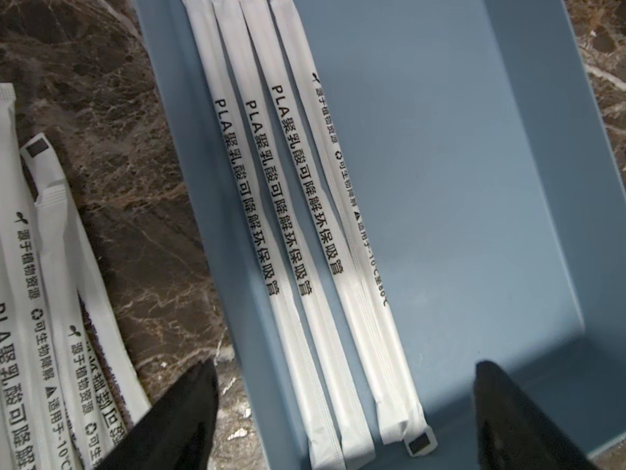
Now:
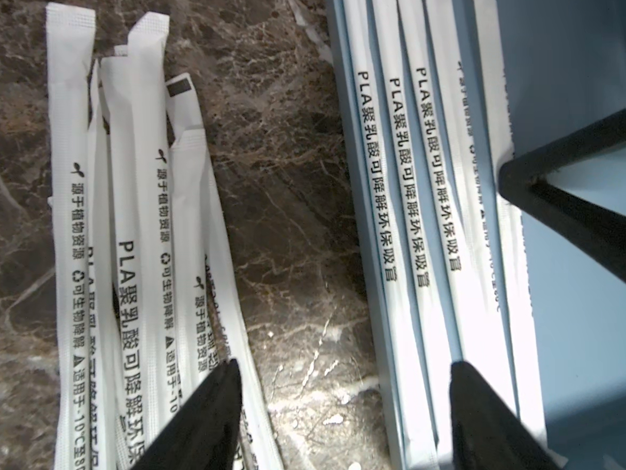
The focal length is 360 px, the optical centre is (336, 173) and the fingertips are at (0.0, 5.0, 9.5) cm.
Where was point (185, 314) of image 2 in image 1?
[66, 362]
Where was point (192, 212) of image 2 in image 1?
[59, 265]
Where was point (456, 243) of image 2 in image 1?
[334, 247]
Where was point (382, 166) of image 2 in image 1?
[250, 187]
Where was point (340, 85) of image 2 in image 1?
[199, 116]
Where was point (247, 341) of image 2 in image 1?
[136, 376]
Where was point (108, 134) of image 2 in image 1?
out of view
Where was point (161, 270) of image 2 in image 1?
[33, 326]
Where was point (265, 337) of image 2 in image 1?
[158, 368]
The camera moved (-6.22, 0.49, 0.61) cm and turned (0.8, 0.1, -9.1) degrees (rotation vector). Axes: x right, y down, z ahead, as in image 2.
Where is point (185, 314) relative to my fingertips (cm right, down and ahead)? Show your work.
Match in image 1: (66, 362)
Lens distortion: small
With the camera's turn undone = (66, 362) rotated by (-0.8, -0.1, 9.1) degrees = (36, 323)
Shift in x = 36 − 185 = -149 px
Pixels from centre = 36 − 336 = -300 px
Depth = (focal length × move right − pixels from centre × move ahead) / shift = (360 × (-6.22) − (-300) × 0.61) / (-149) = (-2239.2 − (-183)) / (-149) = -2056.2 / (-149) = 13.8 cm
Right of the camera ≈ -5.8 cm
Down from the camera ≈ 5.0 cm
Offset = (right, down, depth) − fingertips = (-5.8, 5.0, 13.8) − (0.0, 5.0, 9.5) = (-5.8, 0.0, 4.3) cm
Between the fingers? no
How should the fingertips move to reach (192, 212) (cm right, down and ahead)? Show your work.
Match in image 1: (59, 265)
Lens distortion: small
With the camera's turn undone = (59, 265) rotated by (-0.8, -0.1, 9.1) degrees = (46, 225)
Shift in x = 46 − 192 = -146 px
Pixels from centre = 46 − 336 = -290 px
Depth = (focal length × move right − pixels from centre × move ahead) / shift = (360 × (-6.22) − (-290) × 0.61) / (-146) = (-2239.2 − (-176.9)) / (-146) = -2062.3 / (-146) = 14.1 cm
Right of the camera = (x − centre x) × depth / focal length = (192 − 336) × 14.1 / 360 = -5.6 cm
Down from the camera = (y − centre y) × depth / focal length = (212 − 173) × 14.1 / 360 = 1.5 cm
Offset = (right, down, depth) − fingertips = (-5.6, 1.5, 14.1) − (0.0, 5.0, 9.5) = (-5.6, -3.5, 4.6) cm
Between the fingers? no
